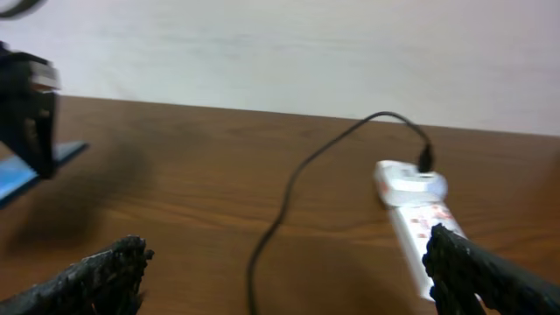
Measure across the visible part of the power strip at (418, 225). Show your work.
Actual span ≈ 6.6 cm
Opposite edges: (396, 235), (449, 213)
Span in pixels = √((449 - 396)² + (235 - 213)²) = 57 px
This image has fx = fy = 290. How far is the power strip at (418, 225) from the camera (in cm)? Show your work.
Distance = focal length × actual span / span in pixels = 290 × 6.6 / 57 = 33.6 cm
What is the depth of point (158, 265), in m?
0.279
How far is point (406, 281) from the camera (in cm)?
27.4
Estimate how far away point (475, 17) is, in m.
0.507
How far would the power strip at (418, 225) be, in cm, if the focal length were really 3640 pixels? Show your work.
Distance = focal length × actual span / span in pixels = 3640 × 6.6 / 57 = 421.5 cm
